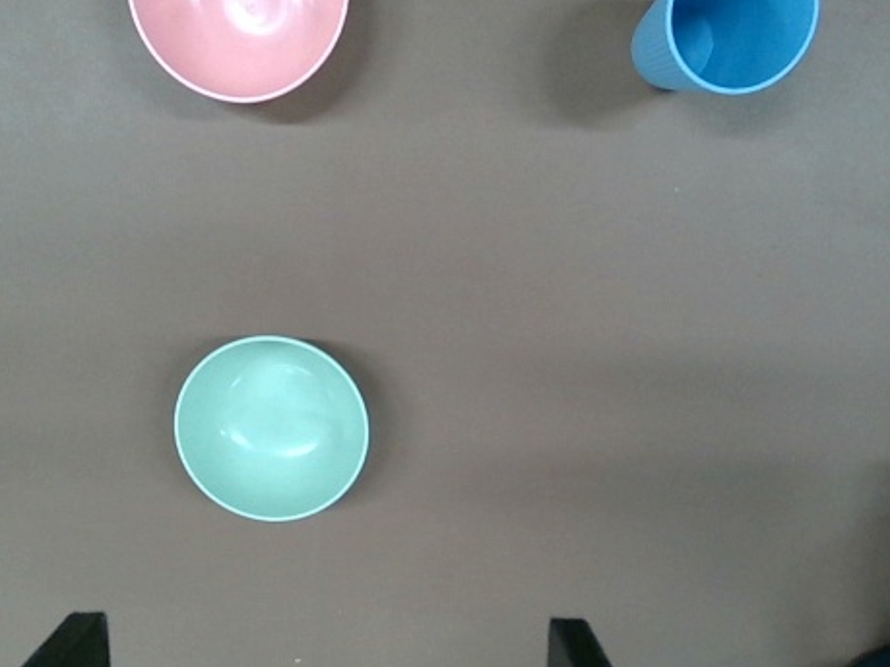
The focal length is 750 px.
| the pale green bowl located at (x=272, y=429) - width | 0.140m |
| depth reading for the pale green bowl located at (x=272, y=429) | 0.575m |
